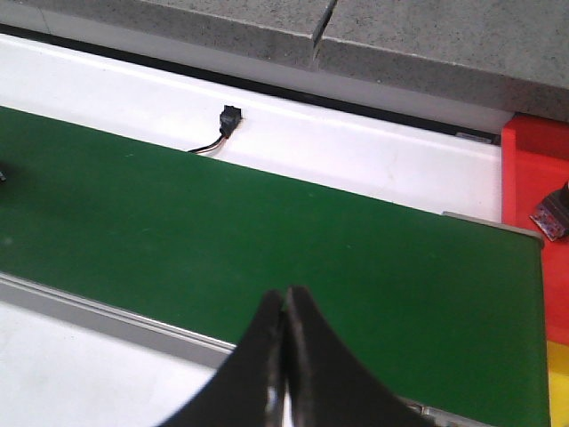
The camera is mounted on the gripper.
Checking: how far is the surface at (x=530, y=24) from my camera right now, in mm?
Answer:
about 476 mm
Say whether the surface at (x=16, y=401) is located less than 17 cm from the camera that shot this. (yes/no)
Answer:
no
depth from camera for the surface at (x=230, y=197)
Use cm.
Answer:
about 35.7 cm
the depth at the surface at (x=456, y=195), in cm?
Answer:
about 45.3 cm
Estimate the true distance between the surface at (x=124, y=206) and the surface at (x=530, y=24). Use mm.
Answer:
about 457 mm
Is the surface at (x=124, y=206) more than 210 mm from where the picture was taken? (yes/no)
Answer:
yes
